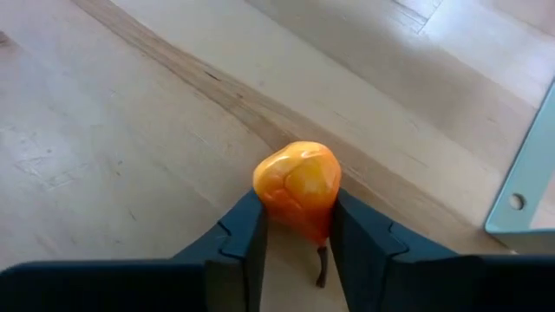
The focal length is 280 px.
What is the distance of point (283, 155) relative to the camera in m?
0.095

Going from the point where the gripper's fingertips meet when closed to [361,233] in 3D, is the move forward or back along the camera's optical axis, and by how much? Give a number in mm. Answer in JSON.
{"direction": "back", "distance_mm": 38}

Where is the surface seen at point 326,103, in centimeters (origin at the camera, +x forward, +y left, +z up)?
(12.6, -2.2, 2.3)

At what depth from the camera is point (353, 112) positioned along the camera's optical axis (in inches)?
4.96

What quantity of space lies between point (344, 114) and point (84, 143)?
0.356 ft

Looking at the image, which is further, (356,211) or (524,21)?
(524,21)

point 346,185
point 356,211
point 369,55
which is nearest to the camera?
point 356,211

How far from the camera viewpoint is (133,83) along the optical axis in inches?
4.80

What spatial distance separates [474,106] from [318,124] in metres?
0.077

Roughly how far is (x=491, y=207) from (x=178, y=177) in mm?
129

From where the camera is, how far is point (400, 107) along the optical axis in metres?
0.129

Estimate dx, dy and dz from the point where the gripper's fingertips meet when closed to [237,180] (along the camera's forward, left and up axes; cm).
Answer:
(0.3, 2.6, 0.9)

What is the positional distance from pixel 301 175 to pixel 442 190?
2.69 inches

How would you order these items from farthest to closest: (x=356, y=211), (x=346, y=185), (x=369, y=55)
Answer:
(x=369, y=55)
(x=346, y=185)
(x=356, y=211)

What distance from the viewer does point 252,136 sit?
11.8cm

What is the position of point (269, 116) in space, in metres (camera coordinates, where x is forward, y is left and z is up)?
(0.122, 0.003, 0.017)

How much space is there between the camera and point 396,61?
0.449ft

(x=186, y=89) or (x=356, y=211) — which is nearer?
(x=356, y=211)

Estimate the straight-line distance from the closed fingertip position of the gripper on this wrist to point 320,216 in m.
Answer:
0.017

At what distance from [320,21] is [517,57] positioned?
0.104m

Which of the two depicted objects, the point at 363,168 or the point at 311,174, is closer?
the point at 311,174

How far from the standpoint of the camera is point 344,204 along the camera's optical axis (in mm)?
87

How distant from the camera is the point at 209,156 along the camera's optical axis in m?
0.114

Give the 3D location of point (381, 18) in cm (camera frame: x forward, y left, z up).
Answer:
(14.5, -5.4, 7.1)

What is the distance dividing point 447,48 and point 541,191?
0.079 m

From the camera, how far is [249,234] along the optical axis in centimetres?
7.0

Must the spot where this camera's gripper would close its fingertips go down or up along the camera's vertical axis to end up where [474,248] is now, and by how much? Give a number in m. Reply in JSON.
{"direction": "down", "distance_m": 0.018}
